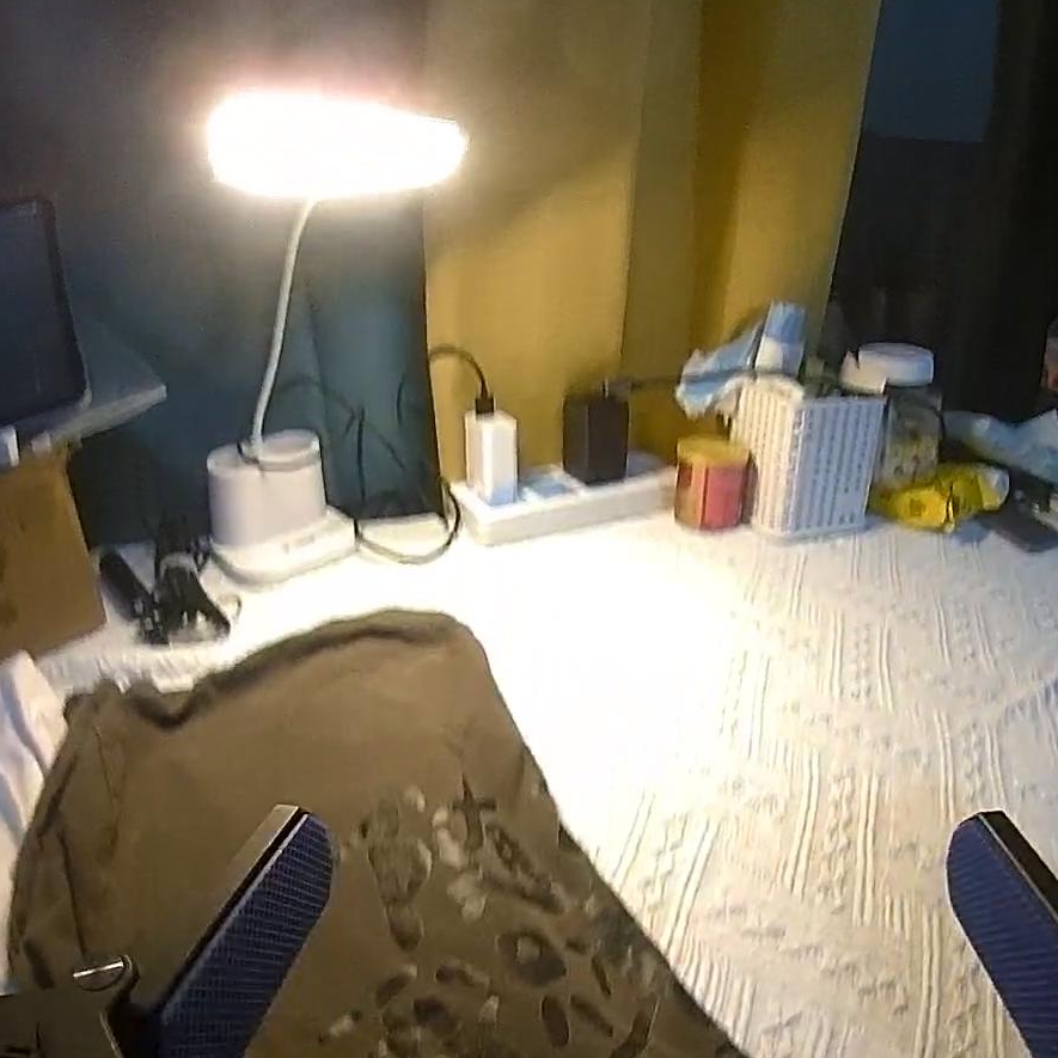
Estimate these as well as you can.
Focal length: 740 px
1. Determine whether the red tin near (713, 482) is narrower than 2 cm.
No
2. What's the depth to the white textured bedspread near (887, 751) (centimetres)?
35.2 cm
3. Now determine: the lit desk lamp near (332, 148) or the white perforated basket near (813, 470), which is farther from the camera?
The white perforated basket
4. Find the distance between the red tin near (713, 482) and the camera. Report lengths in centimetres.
53.8 cm
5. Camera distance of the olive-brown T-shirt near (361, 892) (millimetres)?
244 mm
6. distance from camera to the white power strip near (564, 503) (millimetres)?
528 mm
